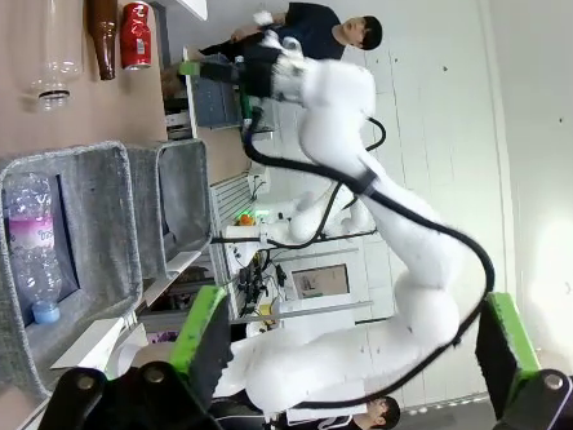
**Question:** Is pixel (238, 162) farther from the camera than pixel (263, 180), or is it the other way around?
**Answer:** Pixel (263, 180).

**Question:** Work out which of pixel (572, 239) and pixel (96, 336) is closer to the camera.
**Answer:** Pixel (96, 336).

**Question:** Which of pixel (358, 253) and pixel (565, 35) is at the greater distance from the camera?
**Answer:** Pixel (358, 253).

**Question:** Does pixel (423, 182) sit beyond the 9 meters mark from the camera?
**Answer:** No.

